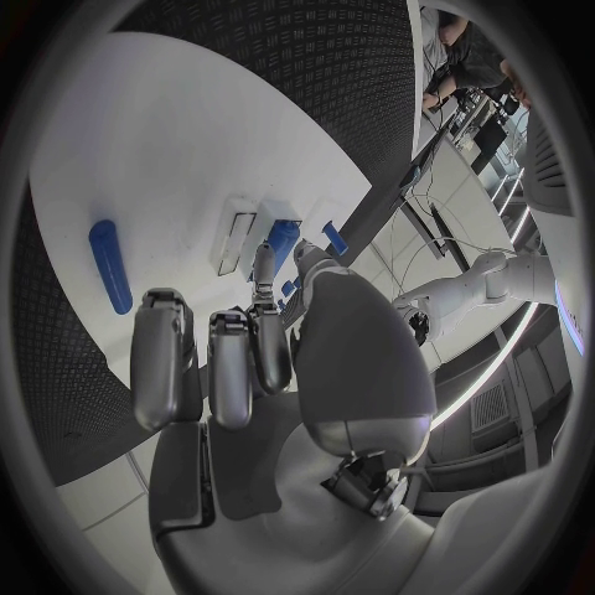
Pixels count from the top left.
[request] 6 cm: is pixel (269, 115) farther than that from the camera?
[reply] yep
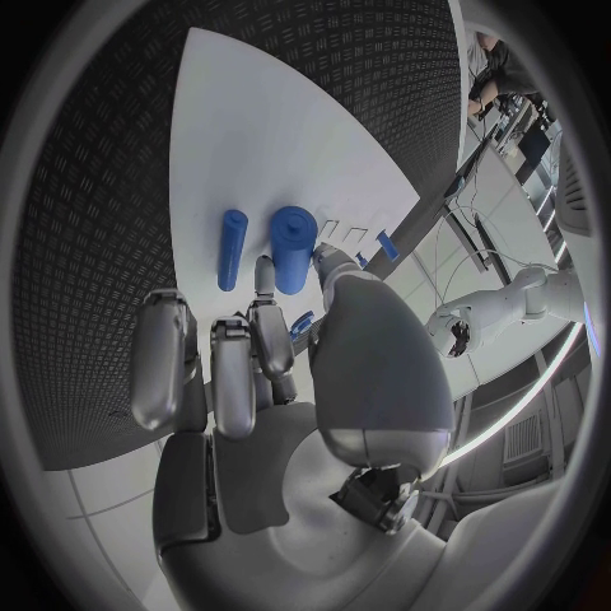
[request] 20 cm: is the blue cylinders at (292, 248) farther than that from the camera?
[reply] nope
